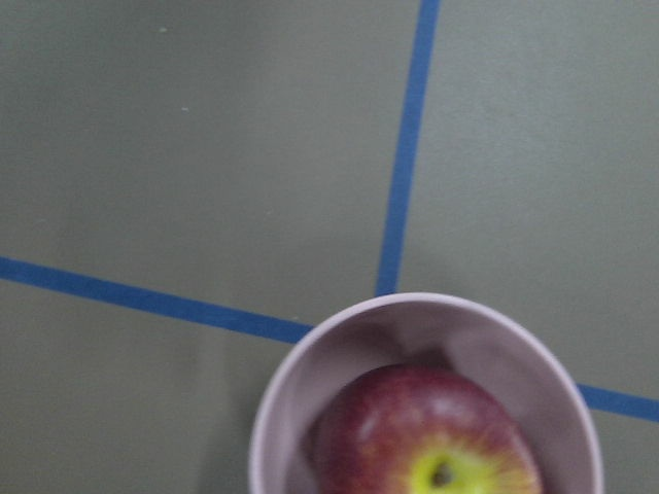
can see the bowl: yes
the spot at 136,206 depth from viewpoint: 8.8 inches
estimated 3D distance, the spot at 77,360 to the spot at 129,114: 4.6 inches
